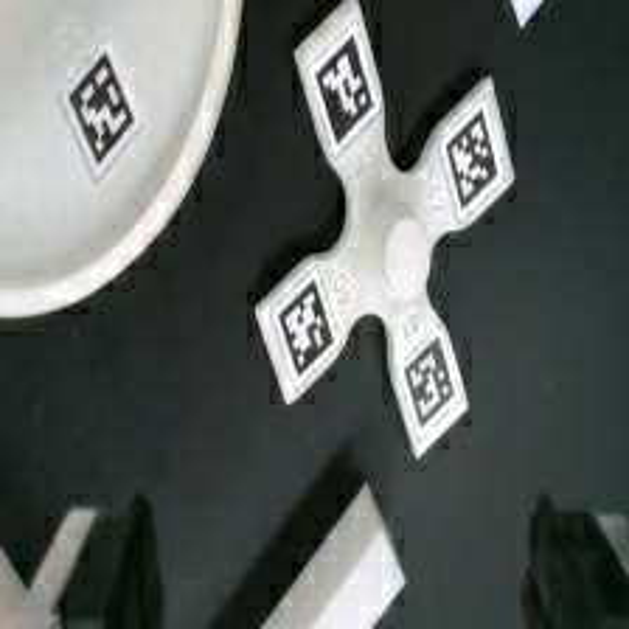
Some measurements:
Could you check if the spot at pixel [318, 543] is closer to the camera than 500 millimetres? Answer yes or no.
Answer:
yes
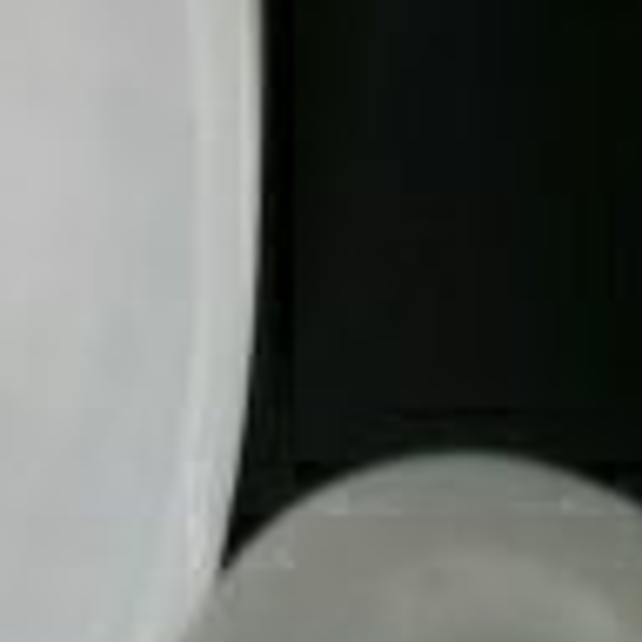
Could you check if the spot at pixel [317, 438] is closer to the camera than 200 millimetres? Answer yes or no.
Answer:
yes
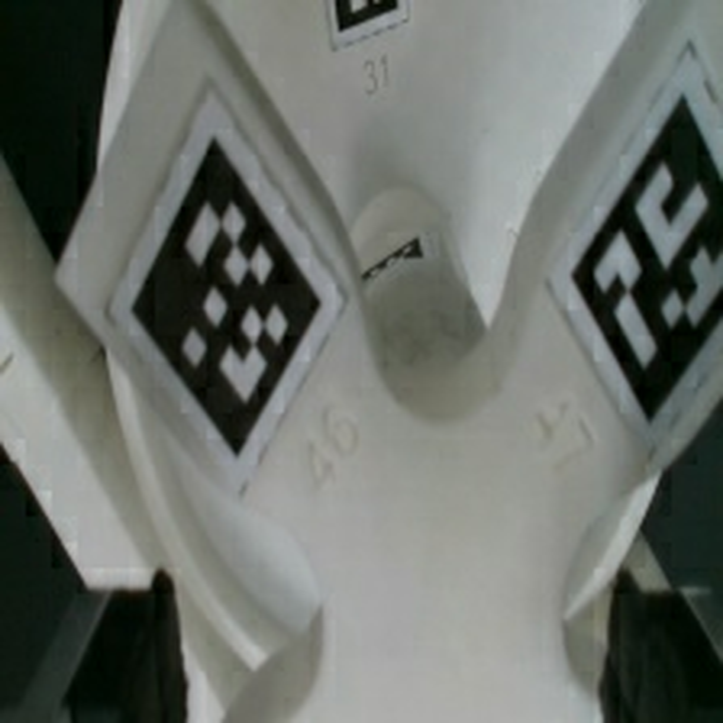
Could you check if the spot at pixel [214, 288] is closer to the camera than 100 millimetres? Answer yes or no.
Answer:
yes
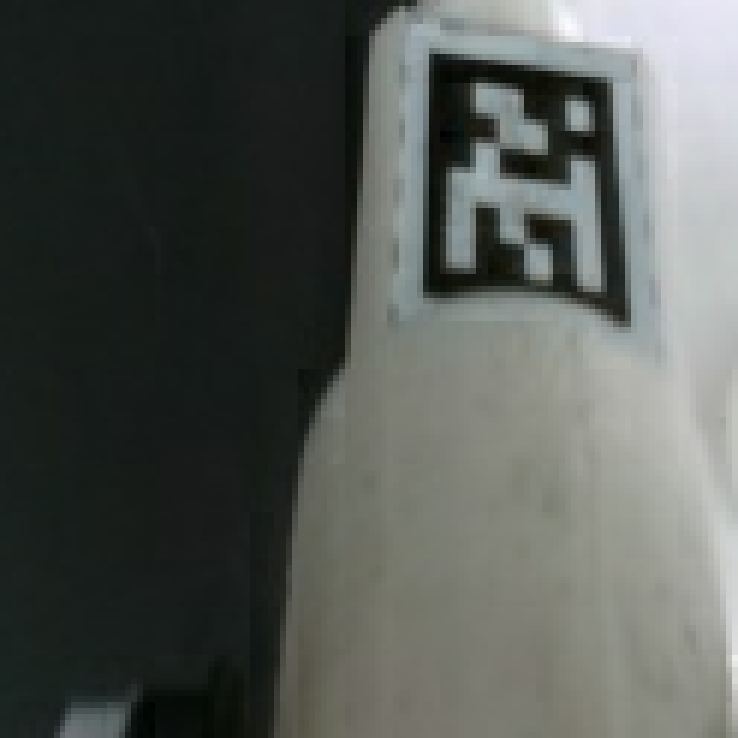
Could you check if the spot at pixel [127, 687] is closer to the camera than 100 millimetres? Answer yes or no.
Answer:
no
